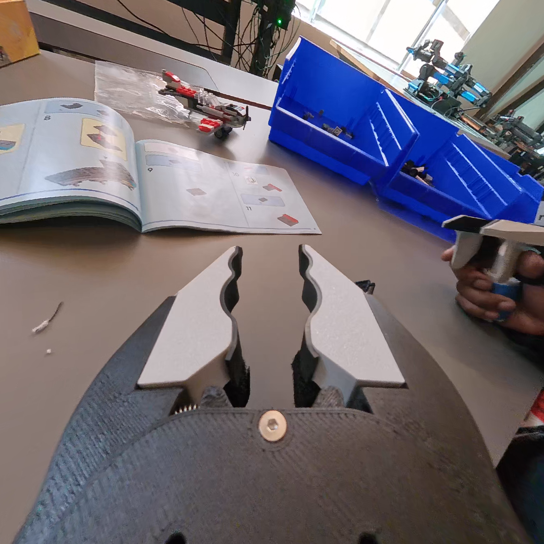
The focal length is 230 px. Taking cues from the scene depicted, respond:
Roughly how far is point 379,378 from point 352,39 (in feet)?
12.020

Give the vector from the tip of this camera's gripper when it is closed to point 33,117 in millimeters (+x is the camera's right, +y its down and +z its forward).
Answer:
(-191, -107, 29)

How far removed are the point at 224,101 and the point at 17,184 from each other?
355 millimetres

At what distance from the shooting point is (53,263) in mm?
152

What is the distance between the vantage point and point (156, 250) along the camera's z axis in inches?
7.30

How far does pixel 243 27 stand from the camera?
1.795 metres

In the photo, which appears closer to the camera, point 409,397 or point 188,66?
point 409,397

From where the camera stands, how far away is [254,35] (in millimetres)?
1723

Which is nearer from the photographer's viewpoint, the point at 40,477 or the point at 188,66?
the point at 40,477

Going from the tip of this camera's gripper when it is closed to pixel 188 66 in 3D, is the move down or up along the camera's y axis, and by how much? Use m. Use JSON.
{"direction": "up", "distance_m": 0.369}

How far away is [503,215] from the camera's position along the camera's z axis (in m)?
0.424

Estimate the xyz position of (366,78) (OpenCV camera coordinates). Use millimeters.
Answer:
(205, -421, 498)

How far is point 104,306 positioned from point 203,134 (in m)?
0.267

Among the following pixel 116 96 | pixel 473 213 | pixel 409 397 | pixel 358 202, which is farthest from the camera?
pixel 473 213

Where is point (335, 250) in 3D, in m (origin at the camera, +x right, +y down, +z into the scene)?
(0.076, -0.026, 0.275)

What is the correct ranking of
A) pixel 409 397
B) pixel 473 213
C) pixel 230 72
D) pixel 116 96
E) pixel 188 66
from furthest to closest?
1. pixel 230 72
2. pixel 188 66
3. pixel 473 213
4. pixel 116 96
5. pixel 409 397

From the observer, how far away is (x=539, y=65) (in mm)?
3786

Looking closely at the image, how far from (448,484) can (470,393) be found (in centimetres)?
25.7

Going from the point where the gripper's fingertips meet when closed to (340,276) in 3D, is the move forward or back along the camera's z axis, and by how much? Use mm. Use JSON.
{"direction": "back", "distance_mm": 48}

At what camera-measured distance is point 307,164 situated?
0.379m

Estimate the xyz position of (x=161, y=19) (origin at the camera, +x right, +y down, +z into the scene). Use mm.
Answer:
(-755, -1720, 1558)

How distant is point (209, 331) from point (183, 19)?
2.411m

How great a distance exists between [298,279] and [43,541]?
201mm

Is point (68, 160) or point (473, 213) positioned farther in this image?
point (473, 213)

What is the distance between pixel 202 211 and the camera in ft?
0.732

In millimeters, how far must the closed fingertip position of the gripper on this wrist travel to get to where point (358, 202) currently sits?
275

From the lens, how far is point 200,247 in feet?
0.666
